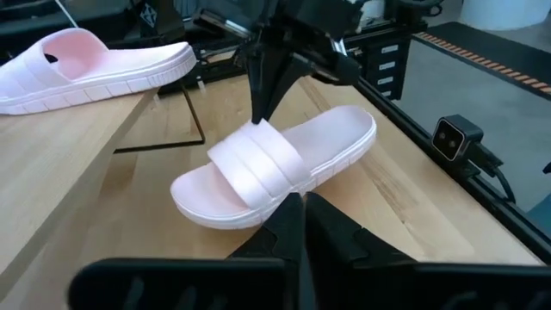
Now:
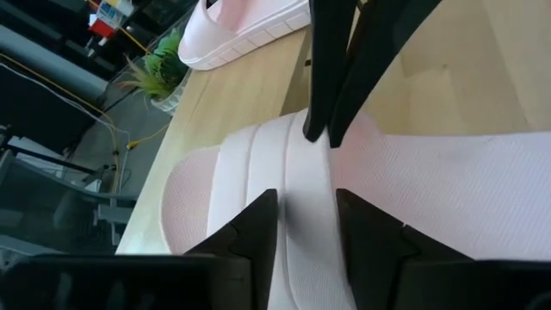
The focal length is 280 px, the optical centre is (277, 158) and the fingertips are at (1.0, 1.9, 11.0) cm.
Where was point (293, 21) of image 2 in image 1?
[134, 83]
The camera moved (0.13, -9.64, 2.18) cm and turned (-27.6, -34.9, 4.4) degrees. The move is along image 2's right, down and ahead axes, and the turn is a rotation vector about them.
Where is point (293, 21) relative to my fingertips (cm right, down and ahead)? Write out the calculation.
In image 1: (134, 83)
Lens distortion: small
Corrected for the turn = (134, 83) rotated by (27.6, 34.9, -4.4) degrees = (295, -71)
Disparity in y = -71 - 21 = -92 px
Pixels from centre = -71 - 158 = -229 px
Depth = (focal length · move down - pixels from centre · move ahead) / disparity = (280 · (-9.64) - (-229) · 2.18) / (-92) = (-2699.2 - (-499.22)) / (-92) = -2199.98 / (-92) = 23.9 cm
Right of the camera = (x - centre x) · depth / focal length = (293 - 277) · 23.9 / 280 = 1.4 cm
Down from the camera = (y - centre y) · depth / focal length = (21 - 158) · 23.9 / 280 = -11.7 cm
Offset = (right, down, depth) - fingertips = (1.4, -11.7, 23.9) - (1.0, 1.9, 11.0) = (0.4, -13.6, 12.9) cm
Between the fingers? no
